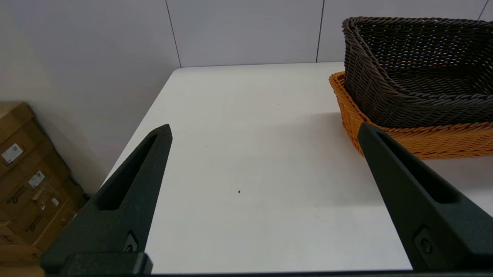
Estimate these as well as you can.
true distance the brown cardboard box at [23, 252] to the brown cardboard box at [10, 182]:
30.7cm.
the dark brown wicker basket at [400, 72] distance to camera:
50.2cm.
